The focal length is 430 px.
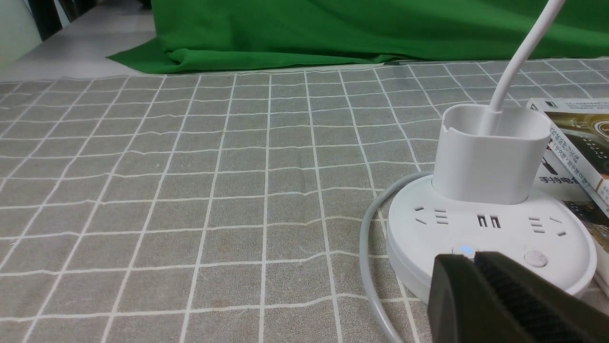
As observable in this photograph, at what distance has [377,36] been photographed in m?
0.638

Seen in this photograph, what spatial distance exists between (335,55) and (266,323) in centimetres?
47.1

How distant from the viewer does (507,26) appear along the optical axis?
611 mm

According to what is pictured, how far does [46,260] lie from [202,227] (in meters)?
0.121

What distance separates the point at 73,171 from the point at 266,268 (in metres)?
0.252

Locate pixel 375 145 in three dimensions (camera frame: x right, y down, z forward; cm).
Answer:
(7.3, -3.4, 45.4)

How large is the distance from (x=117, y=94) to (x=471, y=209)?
0.490 meters

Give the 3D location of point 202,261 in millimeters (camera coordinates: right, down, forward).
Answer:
(-79, 65, 330)

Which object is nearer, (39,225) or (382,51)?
(39,225)

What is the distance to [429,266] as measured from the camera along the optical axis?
276 millimetres

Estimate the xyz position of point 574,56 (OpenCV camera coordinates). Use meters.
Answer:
(0.394, -0.176, 0.632)

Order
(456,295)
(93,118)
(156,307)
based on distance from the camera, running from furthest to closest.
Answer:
(93,118), (156,307), (456,295)

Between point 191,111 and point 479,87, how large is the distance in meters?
0.368

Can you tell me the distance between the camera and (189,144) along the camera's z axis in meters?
0.473

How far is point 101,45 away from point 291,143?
1.595ft

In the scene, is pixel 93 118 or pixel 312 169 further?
pixel 93 118

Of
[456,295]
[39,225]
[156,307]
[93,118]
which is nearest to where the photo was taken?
[456,295]

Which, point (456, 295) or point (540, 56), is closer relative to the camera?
point (456, 295)

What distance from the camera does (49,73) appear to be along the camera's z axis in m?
0.669

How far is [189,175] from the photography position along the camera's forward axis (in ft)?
1.394

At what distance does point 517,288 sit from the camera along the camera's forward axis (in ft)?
0.316

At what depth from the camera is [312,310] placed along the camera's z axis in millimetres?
288

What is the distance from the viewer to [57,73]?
2.187 ft
